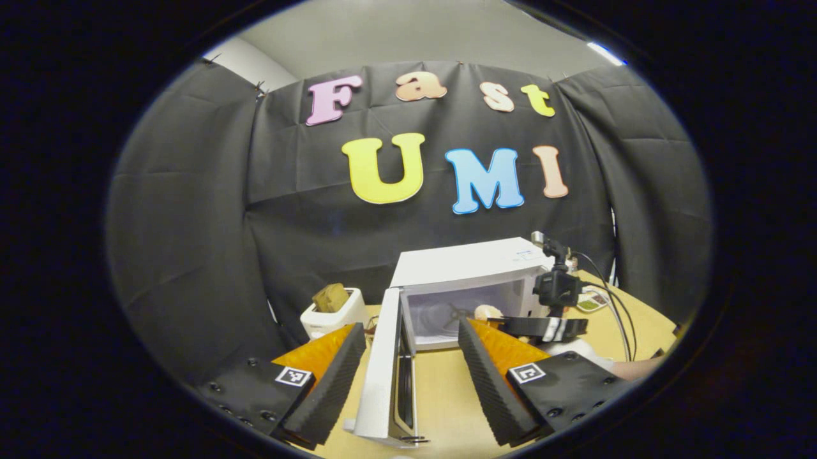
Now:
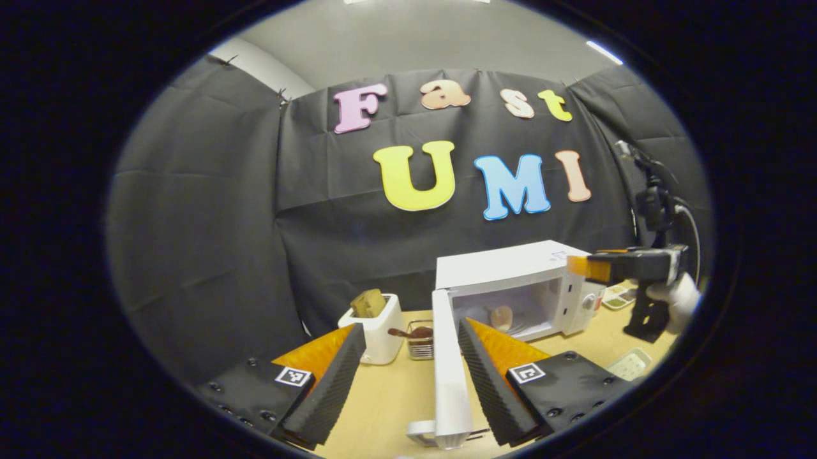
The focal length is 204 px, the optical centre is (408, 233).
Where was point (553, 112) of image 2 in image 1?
[535, 107]
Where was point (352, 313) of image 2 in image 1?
[314, 308]
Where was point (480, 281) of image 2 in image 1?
[434, 279]
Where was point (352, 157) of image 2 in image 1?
[321, 149]
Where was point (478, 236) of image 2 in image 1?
[446, 231]
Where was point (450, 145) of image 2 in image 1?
[421, 138]
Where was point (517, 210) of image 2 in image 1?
[488, 205]
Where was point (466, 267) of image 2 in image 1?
[427, 264]
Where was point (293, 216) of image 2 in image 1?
[262, 209]
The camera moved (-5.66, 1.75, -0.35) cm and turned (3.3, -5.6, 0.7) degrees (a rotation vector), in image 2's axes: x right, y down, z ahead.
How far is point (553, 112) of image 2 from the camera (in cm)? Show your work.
Same point in image 1: (535, 107)
Lens distortion: too large to triangulate
Depth ≈ 77.9 cm
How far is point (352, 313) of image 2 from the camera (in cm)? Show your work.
Same point in image 1: (314, 308)
Lens distortion: too large to triangulate
Depth ≈ 51.5 cm
